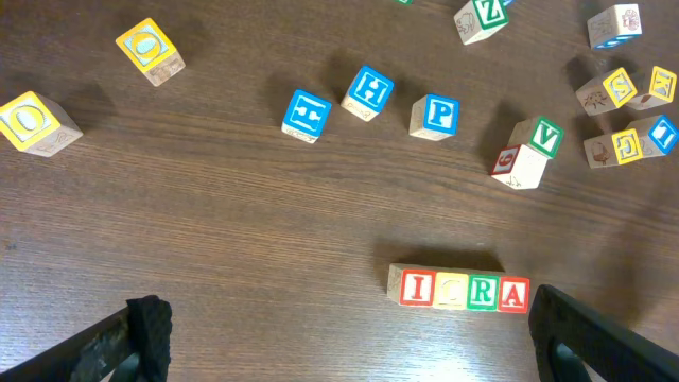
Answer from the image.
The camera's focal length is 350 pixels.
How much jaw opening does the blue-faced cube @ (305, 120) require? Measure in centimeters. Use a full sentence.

The estimated width of the blue-faced cube @ (305, 120) is 3.0 cm.

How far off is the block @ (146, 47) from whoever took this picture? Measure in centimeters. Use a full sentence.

From the viewpoint of this photo, the block @ (146, 47) is 24.6 cm away.

